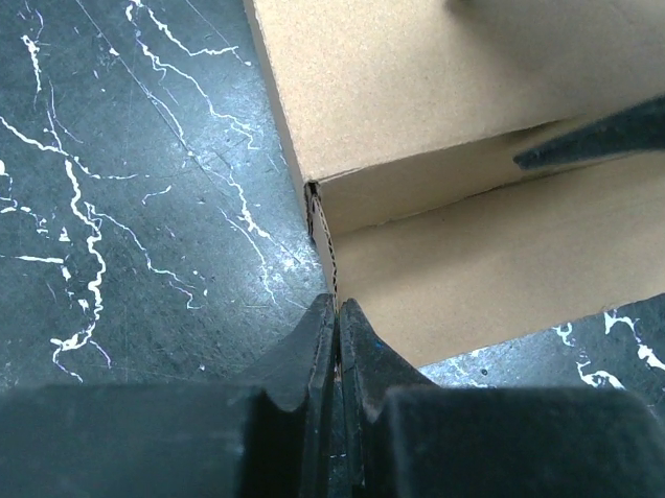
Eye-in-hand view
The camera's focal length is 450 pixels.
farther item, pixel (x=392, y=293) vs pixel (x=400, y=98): Pixel (x=392, y=293).
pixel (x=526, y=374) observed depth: 0.179 m.
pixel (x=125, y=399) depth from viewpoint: 0.033 m.
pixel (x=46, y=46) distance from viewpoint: 0.200 m.
